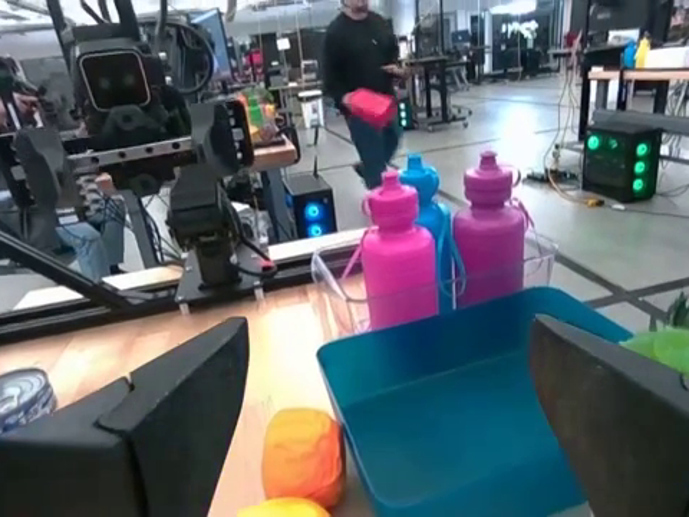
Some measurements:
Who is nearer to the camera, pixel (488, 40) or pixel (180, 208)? pixel (180, 208)
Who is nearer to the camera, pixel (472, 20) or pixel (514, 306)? pixel (514, 306)
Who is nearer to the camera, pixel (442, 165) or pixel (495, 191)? pixel (495, 191)
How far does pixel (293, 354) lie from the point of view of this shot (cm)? 53.9cm
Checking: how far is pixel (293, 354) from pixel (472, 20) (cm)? 577.9cm
